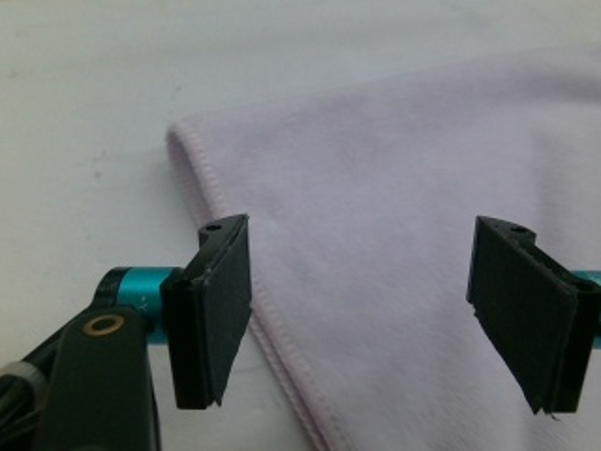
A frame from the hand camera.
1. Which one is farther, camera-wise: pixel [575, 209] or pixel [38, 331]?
pixel [575, 209]
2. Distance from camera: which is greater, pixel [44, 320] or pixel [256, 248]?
pixel [256, 248]
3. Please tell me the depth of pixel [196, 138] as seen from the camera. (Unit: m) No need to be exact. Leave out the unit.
0.17
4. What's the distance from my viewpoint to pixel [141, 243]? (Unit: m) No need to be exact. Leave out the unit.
0.15
